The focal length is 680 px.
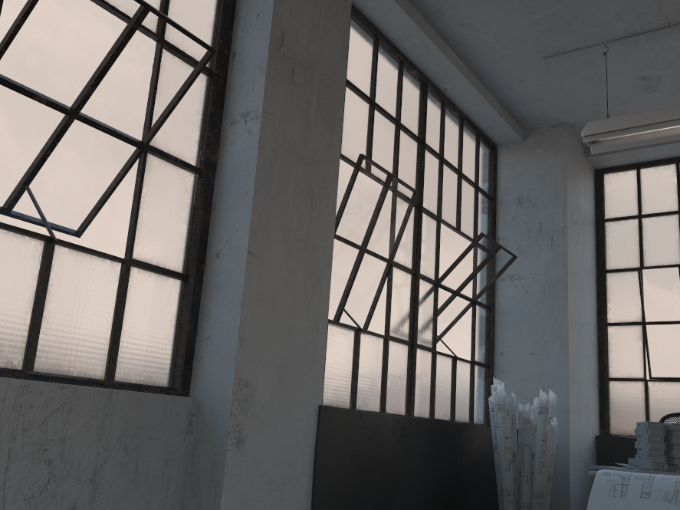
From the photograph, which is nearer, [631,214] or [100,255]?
[100,255]

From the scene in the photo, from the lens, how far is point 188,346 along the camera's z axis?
2658mm

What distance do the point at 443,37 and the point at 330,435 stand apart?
265 cm

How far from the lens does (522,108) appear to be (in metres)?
5.14

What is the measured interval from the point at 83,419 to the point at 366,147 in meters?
2.31

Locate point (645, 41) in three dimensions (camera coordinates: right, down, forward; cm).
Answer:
(189, -132, 420)

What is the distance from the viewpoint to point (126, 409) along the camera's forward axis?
234 cm

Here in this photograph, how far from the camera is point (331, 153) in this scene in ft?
10.5

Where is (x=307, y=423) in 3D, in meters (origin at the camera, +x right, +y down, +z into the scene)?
(-0.14, 0.71, 2.86)

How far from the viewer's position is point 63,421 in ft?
7.04

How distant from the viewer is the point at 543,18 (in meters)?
4.05

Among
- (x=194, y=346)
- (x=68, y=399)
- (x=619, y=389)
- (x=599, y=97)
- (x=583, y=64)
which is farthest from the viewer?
(x=619, y=389)

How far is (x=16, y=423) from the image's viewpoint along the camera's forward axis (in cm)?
202

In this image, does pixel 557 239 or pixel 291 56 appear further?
pixel 557 239

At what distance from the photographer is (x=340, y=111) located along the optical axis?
3289 millimetres

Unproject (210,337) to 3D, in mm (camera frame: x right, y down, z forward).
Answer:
(-505, 320, 2655)

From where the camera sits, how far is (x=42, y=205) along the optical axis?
2536 mm

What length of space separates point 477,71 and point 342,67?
5.51ft

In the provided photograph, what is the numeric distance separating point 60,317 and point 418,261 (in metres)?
2.49

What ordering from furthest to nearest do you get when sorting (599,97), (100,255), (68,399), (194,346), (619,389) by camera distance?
(619,389), (599,97), (194,346), (100,255), (68,399)

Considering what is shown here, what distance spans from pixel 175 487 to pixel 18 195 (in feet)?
3.91

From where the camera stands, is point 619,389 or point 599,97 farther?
point 619,389

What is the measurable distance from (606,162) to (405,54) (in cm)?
237
